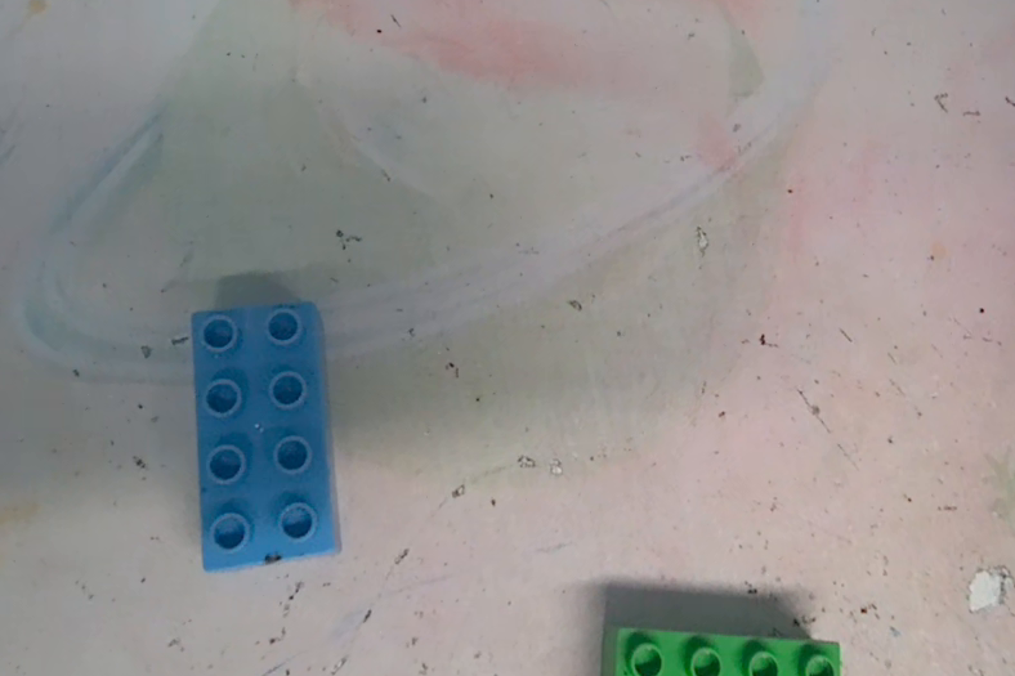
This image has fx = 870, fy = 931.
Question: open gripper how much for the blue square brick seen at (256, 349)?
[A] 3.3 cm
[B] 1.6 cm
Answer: [A] 3.3 cm

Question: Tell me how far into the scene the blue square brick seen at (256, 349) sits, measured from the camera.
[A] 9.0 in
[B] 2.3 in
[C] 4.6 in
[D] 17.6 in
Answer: [A] 9.0 in

